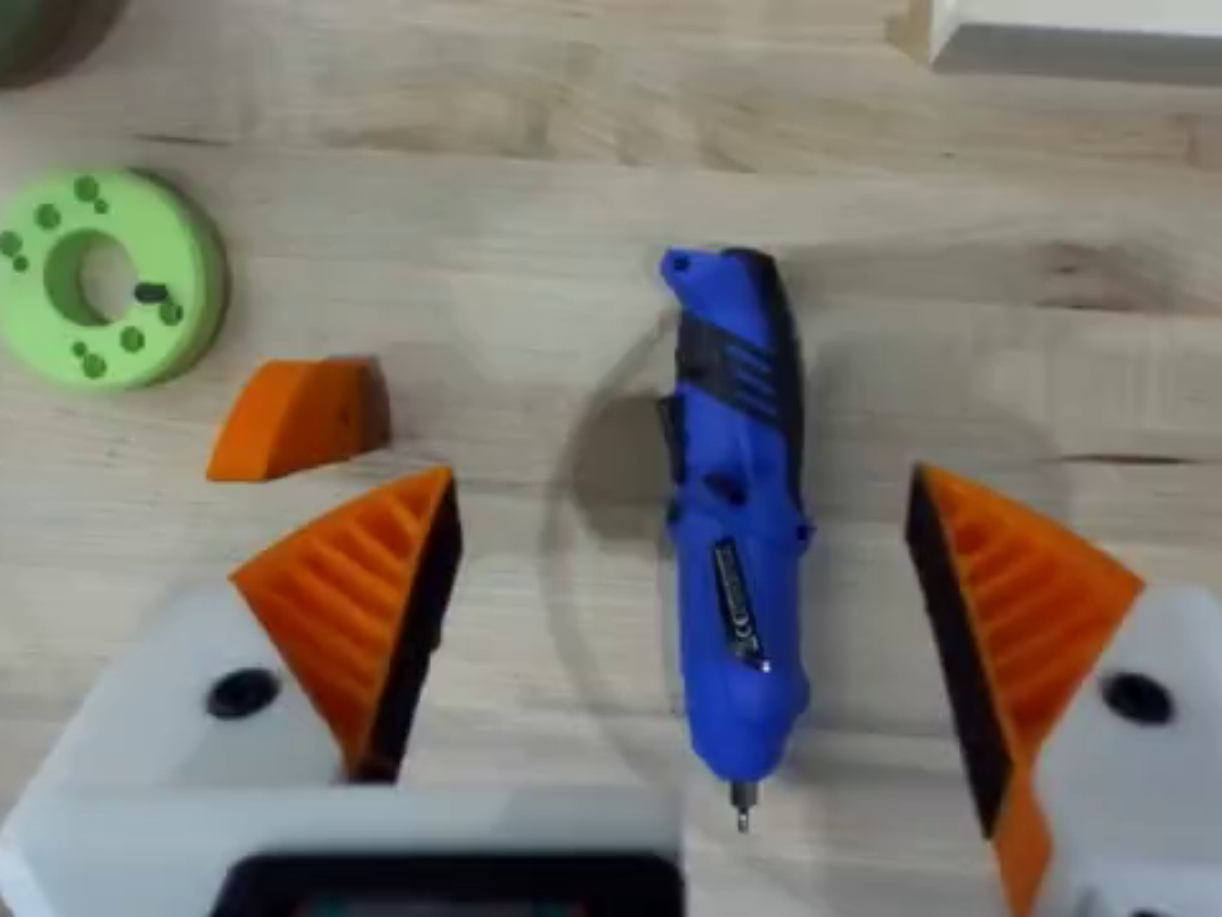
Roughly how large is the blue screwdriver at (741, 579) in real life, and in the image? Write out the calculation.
Real size ~ 21.3 cm
Edge pixels: (722, 252), (755, 804)
Size in the image = sqrt((755 - 722)**2 + (804 - 252)**2) = 553 px
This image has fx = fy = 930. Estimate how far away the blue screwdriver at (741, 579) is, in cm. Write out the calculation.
Distance = focal length * real size / size in the image = 930 * 21.3 / 553 = 35.8 cm
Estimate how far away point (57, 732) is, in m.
0.404
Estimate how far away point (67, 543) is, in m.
0.396
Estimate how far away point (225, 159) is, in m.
0.379
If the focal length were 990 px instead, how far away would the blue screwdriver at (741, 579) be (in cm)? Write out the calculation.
Distance = focal length * real size / size in the image = 990 * 21.3 / 553 = 38.1 cm
